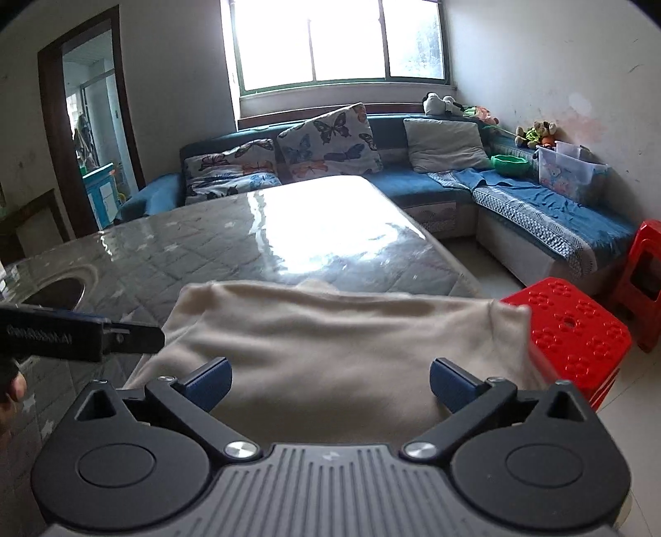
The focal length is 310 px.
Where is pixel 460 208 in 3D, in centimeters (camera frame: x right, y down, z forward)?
(69.5, -42.6, 151.7)

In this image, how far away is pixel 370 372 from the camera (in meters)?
0.167

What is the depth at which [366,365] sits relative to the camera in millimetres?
171

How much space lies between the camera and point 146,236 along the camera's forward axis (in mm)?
472

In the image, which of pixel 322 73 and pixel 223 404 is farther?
pixel 322 73

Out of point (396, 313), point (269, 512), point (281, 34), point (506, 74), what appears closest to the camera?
point (269, 512)

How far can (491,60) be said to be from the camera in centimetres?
172.2

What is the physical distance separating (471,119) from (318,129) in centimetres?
118.4

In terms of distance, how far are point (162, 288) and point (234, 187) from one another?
1.459 meters

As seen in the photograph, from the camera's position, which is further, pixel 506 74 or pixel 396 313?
pixel 506 74

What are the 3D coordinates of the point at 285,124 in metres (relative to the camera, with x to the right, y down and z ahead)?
(-0.315, -1.120, 1.882)

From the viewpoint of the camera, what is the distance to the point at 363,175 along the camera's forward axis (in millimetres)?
1819

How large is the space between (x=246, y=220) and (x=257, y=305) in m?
0.277

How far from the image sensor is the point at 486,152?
75.53 inches

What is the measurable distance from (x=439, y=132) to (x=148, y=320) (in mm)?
2124

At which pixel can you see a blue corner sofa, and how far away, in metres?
(413, 186), 1.577 metres

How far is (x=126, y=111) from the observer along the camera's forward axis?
1547mm

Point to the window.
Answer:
[339, 41]

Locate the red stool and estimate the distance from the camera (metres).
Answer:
[569,326], 0.452 metres

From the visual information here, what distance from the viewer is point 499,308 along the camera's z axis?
179mm
